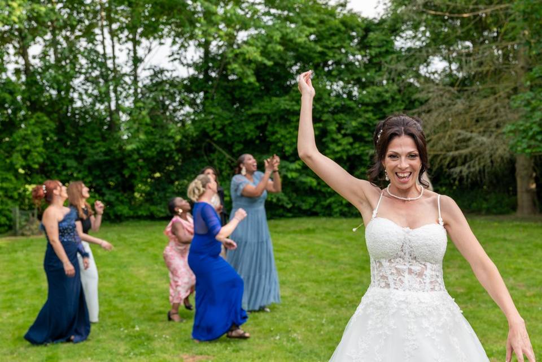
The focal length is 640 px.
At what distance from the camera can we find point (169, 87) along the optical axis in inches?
890

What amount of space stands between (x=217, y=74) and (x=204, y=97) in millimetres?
998

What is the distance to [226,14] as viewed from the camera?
2034 cm

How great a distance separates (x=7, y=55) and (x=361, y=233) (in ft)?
42.5

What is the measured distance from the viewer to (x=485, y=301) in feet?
32.3

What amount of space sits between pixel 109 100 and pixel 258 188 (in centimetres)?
1394

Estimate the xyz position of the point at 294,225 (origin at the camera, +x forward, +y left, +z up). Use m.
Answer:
(21.00, -0.78, -1.45)

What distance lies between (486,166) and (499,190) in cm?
381

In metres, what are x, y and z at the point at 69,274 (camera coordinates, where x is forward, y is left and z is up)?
(7.79, 2.44, -1.13)

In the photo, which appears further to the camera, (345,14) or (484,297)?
(345,14)

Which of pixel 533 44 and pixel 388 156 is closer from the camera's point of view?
pixel 388 156

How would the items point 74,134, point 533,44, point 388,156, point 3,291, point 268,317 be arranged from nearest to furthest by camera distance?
1. point 388,156
2. point 268,317
3. point 3,291
4. point 533,44
5. point 74,134

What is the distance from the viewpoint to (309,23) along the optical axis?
23703mm

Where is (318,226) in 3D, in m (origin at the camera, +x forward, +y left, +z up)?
(20.28, -1.50, -1.43)

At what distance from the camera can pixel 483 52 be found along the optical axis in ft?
68.9

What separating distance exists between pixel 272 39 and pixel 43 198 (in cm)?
1513

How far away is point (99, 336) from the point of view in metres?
8.28

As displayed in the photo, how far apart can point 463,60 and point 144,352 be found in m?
16.0

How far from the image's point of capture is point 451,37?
22516mm

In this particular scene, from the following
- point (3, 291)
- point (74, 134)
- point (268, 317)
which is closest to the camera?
point (268, 317)

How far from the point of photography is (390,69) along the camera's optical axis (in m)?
23.1

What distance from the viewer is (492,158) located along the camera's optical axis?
19.9 m

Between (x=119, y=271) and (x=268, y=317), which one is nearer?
(x=268, y=317)
